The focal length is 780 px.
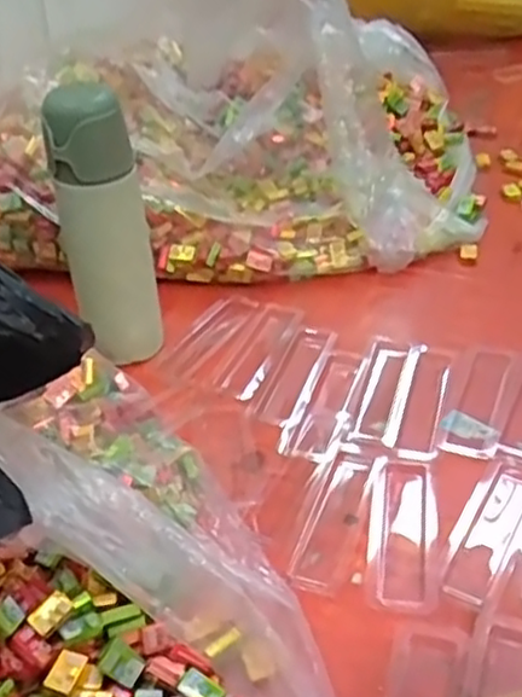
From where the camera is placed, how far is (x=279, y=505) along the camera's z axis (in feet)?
1.93

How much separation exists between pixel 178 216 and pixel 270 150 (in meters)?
0.16

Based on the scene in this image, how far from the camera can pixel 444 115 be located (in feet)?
3.37

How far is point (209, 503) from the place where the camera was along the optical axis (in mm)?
566

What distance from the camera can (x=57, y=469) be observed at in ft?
1.64

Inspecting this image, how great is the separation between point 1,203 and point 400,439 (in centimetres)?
48.2

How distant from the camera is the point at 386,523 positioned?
549mm

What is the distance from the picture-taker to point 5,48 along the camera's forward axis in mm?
1080

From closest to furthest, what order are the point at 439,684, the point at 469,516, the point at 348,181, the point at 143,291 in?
the point at 439,684, the point at 469,516, the point at 143,291, the point at 348,181

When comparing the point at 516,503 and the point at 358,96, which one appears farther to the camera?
the point at 358,96

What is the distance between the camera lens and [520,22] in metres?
1.25

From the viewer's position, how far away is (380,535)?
54.1cm

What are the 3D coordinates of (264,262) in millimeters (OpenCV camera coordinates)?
(3, -85, 801)

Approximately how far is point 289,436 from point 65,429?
172 millimetres

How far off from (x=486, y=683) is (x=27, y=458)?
31.7 cm

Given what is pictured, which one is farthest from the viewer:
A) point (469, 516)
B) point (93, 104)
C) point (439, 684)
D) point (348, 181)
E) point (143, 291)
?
point (348, 181)

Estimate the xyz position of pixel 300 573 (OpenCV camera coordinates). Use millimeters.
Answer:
(27, 157, 535)

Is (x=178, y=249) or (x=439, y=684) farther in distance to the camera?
(x=178, y=249)

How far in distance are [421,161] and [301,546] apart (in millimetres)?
574

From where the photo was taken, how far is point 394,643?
0.48 m

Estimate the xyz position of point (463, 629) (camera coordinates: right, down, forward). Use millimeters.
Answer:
(128, 178, 481)

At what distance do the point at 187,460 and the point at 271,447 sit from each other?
0.223ft

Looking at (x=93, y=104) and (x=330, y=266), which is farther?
(x=330, y=266)
